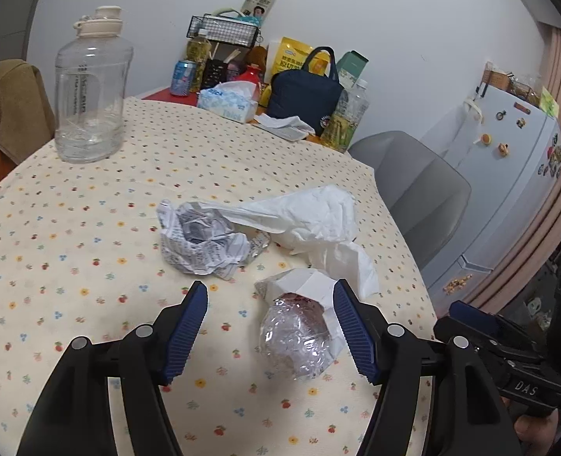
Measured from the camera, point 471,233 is 869 mm away.
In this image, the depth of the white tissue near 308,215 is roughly 215 mm.
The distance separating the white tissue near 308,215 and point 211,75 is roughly 764 mm.
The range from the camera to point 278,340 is 164 mm.
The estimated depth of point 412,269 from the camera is 349 mm.
